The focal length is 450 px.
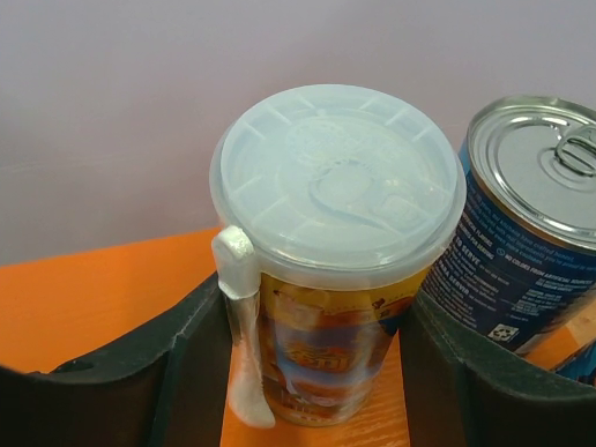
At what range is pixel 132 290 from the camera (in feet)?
0.81

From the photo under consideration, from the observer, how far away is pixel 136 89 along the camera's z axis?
408mm

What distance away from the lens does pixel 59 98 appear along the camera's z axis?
0.40 metres

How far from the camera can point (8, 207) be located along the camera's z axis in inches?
18.77

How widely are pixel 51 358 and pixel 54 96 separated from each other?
26.1 cm

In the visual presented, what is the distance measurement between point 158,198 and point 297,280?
446mm

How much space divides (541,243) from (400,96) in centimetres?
35.9

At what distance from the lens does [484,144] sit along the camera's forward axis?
177 millimetres

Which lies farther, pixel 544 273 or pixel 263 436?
pixel 263 436

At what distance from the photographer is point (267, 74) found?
1.398 feet

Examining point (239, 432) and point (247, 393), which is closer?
point (247, 393)

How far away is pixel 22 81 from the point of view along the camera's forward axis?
1.246 ft

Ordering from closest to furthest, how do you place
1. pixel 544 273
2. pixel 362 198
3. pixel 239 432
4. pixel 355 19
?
pixel 362 198 → pixel 544 273 → pixel 239 432 → pixel 355 19

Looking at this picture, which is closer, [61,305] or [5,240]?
[61,305]

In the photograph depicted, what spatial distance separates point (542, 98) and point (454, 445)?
0.17m

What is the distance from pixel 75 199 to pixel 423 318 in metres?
0.47

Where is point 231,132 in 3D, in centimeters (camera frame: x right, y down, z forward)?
(-1.7, -2.3, 11.5)

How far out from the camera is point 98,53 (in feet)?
1.23

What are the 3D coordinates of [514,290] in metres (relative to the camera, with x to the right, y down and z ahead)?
(0.087, 0.027, 0.175)

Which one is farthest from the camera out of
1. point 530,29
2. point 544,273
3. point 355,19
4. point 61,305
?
point 530,29

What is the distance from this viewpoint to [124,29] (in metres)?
0.36

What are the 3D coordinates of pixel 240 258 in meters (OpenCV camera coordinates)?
(-0.012, 0.008, 0.100)

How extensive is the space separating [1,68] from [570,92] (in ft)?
1.95
